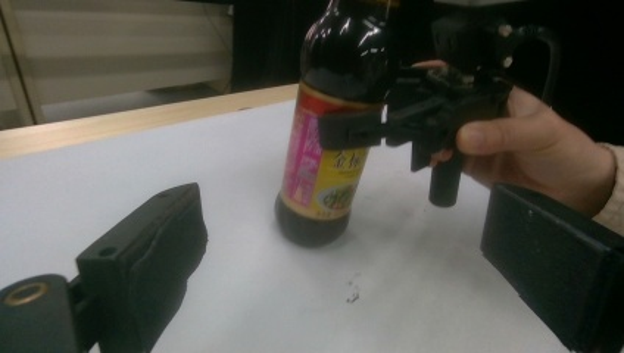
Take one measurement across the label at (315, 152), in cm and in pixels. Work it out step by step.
True span ~ 5.6 cm
Edge pixels: (289, 145), (363, 166)
Apparent span = sqrt((363 - 289)**2 + (166 - 145)**2) = 77 px
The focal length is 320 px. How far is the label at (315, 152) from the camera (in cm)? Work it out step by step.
Distance from the camera = focal length * true span / apparent span = 320 * 5.6 / 77 = 23.3 cm
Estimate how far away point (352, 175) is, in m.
0.235
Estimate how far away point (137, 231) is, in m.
0.065
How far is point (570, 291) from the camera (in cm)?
6.7
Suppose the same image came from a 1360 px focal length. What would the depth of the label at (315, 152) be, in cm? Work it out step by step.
Distance from the camera = focal length * true span / apparent span = 1360 * 5.6 / 77 = 98.9 cm
